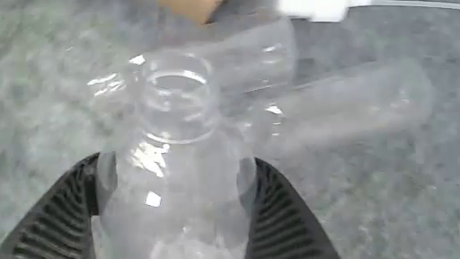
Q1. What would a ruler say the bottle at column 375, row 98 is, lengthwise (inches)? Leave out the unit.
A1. 4.8

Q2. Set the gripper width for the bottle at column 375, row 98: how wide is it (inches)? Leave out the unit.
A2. 1.7

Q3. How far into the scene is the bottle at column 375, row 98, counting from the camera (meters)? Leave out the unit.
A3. 0.252

